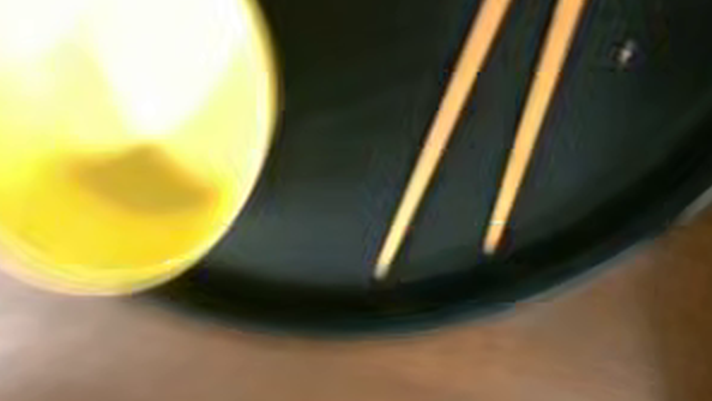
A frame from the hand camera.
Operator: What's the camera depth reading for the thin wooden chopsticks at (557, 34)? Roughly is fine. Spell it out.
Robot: twenty-five centimetres
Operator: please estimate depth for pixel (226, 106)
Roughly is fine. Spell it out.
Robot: twenty-seven centimetres
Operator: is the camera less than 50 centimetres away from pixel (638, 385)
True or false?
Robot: true
